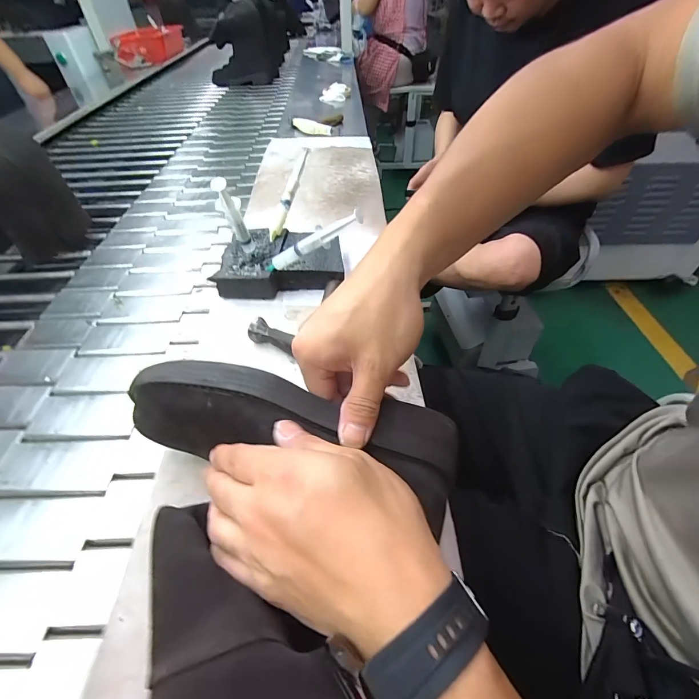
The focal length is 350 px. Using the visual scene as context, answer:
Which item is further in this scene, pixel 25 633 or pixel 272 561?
pixel 25 633

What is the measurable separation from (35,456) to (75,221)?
0.521m

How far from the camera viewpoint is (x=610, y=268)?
1496 millimetres

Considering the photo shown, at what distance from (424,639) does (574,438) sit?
1.223 ft

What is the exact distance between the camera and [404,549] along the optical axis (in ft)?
0.526

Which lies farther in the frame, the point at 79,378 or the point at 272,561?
the point at 79,378

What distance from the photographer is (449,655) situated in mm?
138

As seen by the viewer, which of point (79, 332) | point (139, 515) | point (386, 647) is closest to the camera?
point (386, 647)

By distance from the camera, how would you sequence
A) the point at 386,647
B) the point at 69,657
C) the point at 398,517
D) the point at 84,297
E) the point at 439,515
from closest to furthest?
the point at 386,647, the point at 398,517, the point at 439,515, the point at 69,657, the point at 84,297

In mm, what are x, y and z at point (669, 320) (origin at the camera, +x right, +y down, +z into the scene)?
(1378, -124, 1523)

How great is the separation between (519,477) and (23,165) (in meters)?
0.924

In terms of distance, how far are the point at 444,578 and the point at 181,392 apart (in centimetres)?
20.7

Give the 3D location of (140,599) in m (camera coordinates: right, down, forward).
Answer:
(-0.148, 0.177, 0.250)

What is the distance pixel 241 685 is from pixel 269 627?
0.079ft

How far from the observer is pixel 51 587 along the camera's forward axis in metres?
0.307

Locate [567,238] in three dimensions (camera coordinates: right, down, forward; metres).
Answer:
(0.466, -0.236, 0.757)

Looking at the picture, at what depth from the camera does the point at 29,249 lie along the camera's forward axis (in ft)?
2.084

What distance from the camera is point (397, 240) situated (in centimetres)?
22.9

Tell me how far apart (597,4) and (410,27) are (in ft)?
5.175

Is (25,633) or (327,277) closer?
(25,633)

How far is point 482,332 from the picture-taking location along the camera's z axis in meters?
1.174

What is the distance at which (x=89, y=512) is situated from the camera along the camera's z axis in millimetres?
349

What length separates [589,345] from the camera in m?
1.466
